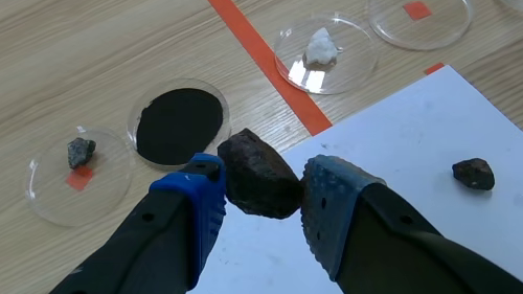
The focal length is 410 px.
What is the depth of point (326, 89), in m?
0.359
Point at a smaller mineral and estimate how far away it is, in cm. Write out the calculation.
Position in the image: (473, 173)
Endpoints: (473, 158), (473, 188)
Size in pixels = 188 − 158 = 30 px
Physical size ≈ 2.2 cm
Depth = focal length × physical size ÷ size in pixels = 410 × 2.2 ÷ 30 = 30.1 cm
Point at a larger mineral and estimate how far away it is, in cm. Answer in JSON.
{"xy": [264, 187], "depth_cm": 14.9}
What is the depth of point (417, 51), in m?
0.366
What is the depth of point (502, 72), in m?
0.346
